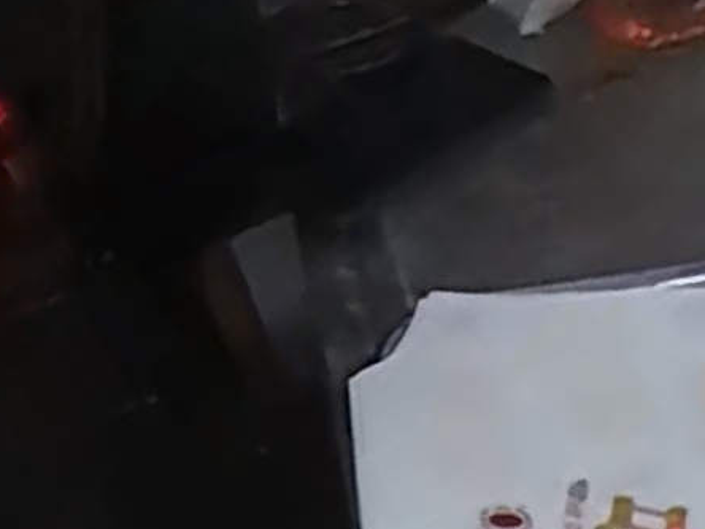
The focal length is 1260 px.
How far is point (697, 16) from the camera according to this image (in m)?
0.701

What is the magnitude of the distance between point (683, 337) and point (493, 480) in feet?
0.360

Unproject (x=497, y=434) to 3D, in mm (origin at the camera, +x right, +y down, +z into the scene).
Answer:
(54, 63, 470)

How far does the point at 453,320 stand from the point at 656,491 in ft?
0.344

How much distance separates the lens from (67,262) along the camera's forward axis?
84.7 centimetres

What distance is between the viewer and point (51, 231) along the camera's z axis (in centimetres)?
82.8

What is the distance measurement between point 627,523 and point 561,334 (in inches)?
3.40

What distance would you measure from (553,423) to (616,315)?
65 mm

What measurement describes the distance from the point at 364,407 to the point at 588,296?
0.373 ft

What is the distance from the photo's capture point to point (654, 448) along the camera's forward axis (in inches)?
18.66

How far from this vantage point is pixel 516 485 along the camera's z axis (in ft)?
1.508

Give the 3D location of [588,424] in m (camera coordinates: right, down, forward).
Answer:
(0.090, 0.061, 0.478)

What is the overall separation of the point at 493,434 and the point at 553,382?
3.7cm

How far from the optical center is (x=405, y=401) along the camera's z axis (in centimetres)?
47.5

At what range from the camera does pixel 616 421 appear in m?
0.480

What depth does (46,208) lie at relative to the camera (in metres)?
0.819

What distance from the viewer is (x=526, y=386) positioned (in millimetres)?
486

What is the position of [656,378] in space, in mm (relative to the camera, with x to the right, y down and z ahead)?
(120, 45, 494)
